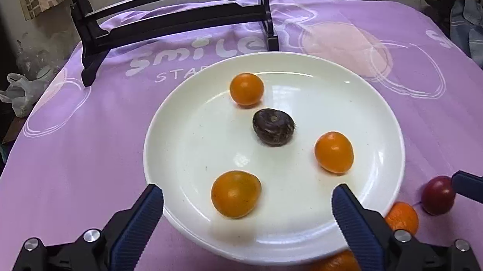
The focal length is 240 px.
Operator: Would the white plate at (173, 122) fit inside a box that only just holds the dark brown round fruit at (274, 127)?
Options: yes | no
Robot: no
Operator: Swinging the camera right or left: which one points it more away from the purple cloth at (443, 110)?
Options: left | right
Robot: left
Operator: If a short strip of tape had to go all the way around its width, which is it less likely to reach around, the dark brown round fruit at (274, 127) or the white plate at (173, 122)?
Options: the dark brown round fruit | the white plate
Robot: the white plate
